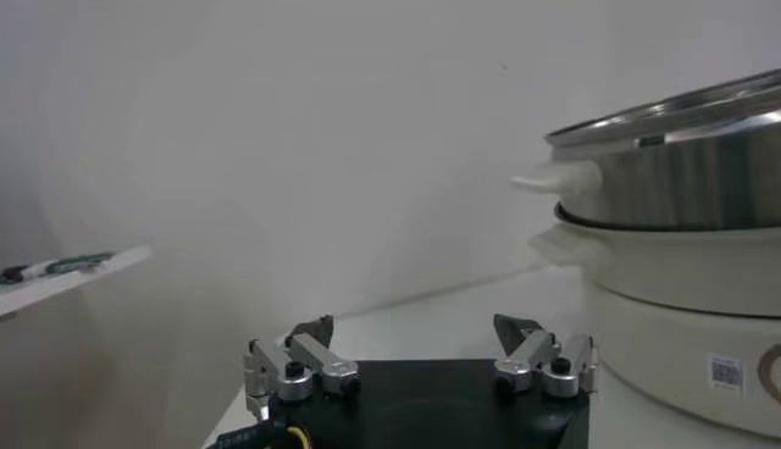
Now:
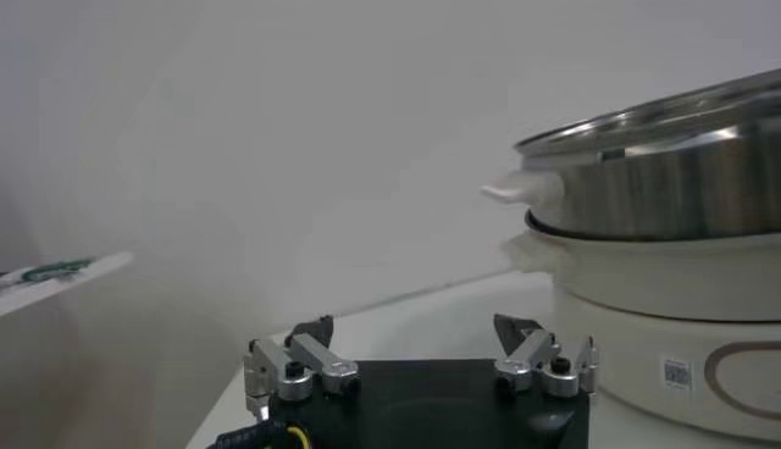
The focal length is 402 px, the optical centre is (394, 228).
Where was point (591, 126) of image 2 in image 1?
[624, 118]
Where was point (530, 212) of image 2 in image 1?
[560, 205]
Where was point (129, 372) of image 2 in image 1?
[147, 368]
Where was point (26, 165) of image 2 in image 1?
[50, 160]
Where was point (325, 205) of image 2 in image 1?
[343, 202]
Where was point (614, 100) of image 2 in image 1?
[641, 95]
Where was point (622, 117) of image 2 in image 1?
[658, 109]
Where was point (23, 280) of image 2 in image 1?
[47, 272]
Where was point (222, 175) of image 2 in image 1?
[241, 170]
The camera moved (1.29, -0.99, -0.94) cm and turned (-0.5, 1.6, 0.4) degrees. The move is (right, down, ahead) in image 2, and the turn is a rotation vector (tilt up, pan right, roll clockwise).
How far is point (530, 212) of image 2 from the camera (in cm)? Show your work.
In image 1: (560, 205)
Lens distortion: small
With the camera's turn undone = (560, 205) rotated by (0.5, -1.6, -0.4) degrees = (547, 201)
Parallax in x = 547 - 530 = 17 px
Pixels from centre = 547 - 394 = 153 px
Depth = (focal length * move right - pixels from centre * move ahead) / parallax = (402 * 1.29 - 153 * (-0.94)) / 17 = (518.58 - (-143.82)) / 17 = 662.4 / 17 = 39.0 cm
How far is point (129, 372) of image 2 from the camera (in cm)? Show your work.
In image 1: (147, 368)
Lens distortion: small
With the camera's turn undone = (147, 368) rotated by (0.5, -1.6, -0.4) degrees = (133, 368)
Parallax in x = 133 - 129 = 4 px, too small to triangulate
Depth by eye: about 70.8 cm
